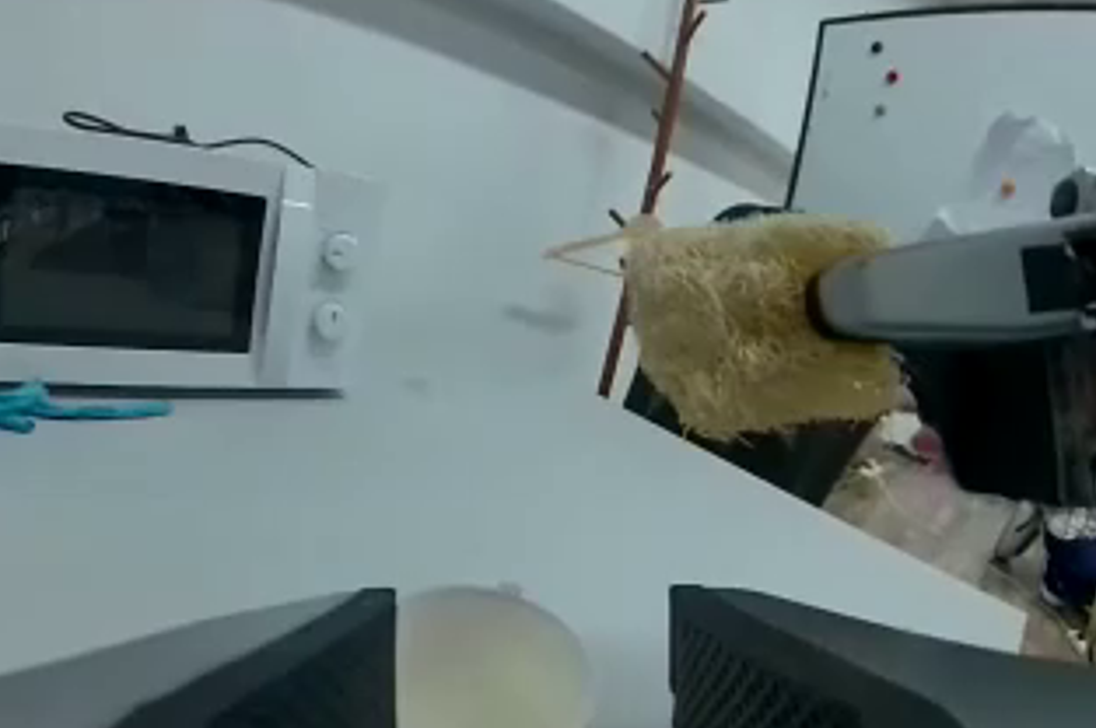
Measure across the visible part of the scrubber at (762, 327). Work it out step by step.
True span ≈ 6.7 cm
Edge pixels: (752, 218), (773, 430)
Span in the image = √((773 − 752)² + (430 − 218)²) = 213 px
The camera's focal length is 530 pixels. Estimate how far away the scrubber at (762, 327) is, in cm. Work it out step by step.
Depth = focal length × true span / span in the image = 530 × 6.7 / 213 = 16.7 cm
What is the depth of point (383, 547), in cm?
34.4
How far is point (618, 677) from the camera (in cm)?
26.5
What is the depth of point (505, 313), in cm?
128.2
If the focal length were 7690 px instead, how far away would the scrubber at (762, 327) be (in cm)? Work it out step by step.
Depth = focal length × true span / span in the image = 7690 × 6.7 / 213 = 241.9 cm
